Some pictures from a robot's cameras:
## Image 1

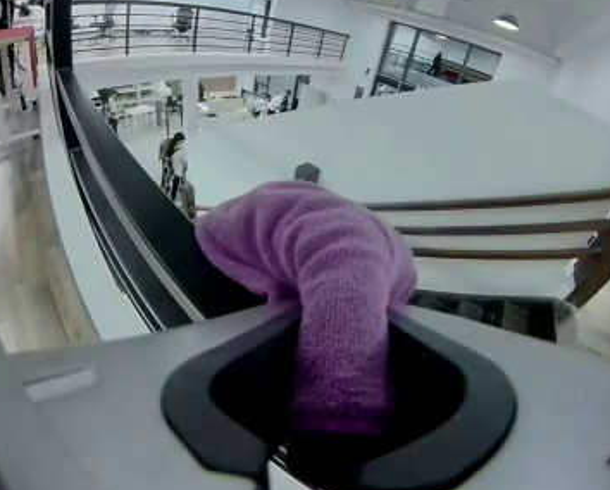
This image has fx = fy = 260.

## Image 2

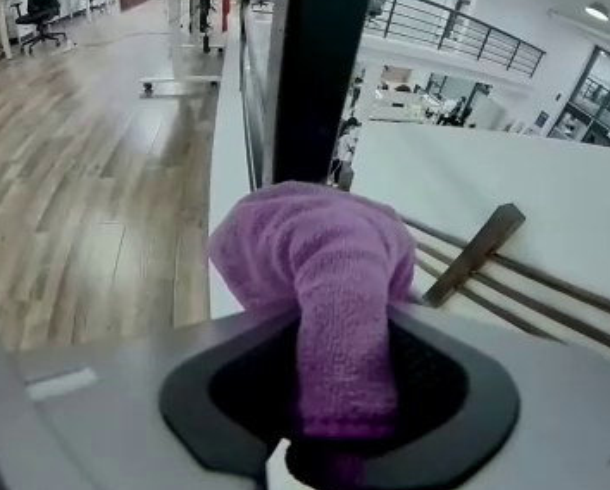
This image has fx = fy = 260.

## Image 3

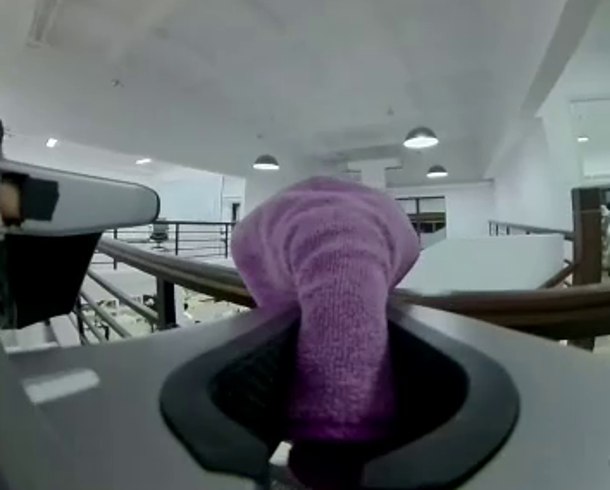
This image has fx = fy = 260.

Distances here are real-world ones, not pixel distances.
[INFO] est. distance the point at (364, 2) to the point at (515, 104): 205.2 centimetres
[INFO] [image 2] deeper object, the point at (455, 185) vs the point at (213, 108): the point at (455, 185)
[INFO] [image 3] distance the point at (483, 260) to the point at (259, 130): 603.2 centimetres
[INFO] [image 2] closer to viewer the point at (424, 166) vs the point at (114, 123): the point at (114, 123)
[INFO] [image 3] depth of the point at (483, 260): 151.6 centimetres
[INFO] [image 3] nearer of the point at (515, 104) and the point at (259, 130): the point at (515, 104)
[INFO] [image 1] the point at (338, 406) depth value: 8.5 centimetres
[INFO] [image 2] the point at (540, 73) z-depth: 408.3 centimetres
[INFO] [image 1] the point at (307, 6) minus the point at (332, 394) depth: 456.8 centimetres
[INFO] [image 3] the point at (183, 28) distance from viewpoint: 262.1 centimetres
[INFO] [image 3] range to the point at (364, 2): 205.5 centimetres
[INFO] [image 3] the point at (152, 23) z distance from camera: 240.2 centimetres
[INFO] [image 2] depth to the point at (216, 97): 146.5 centimetres
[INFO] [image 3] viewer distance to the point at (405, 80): 348.0 centimetres
